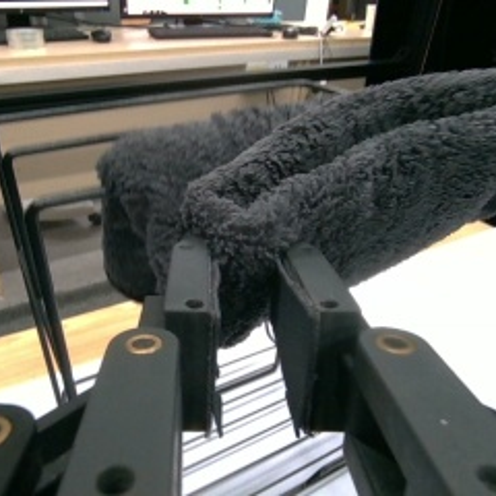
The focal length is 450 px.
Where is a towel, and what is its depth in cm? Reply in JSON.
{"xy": [389, 162], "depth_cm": 11.5}
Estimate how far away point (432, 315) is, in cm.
50.3
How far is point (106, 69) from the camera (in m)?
1.273
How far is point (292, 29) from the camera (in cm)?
170.3
